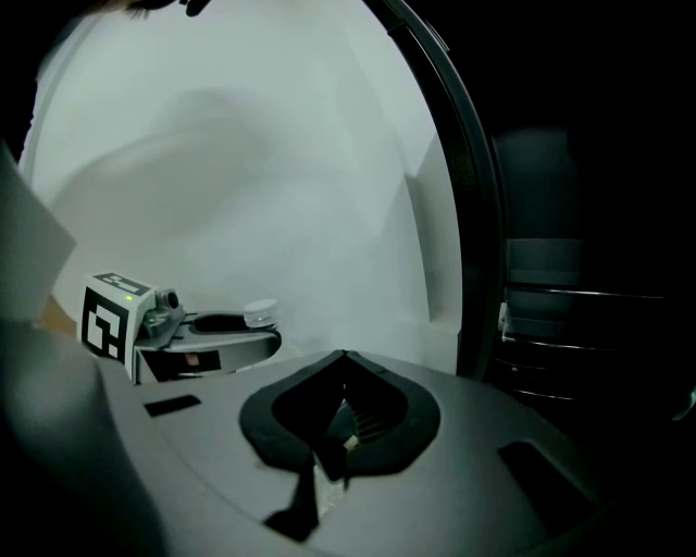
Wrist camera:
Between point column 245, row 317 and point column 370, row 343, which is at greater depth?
Point column 370, row 343 is further.
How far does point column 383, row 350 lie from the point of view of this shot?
0.610 meters from the camera.
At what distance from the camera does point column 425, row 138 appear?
Approximately 0.354 meters.
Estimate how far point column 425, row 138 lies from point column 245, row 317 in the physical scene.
roughly 0.566 meters
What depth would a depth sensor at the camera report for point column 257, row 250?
0.327 meters or so.
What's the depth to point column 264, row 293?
The depth is 0.342 meters.
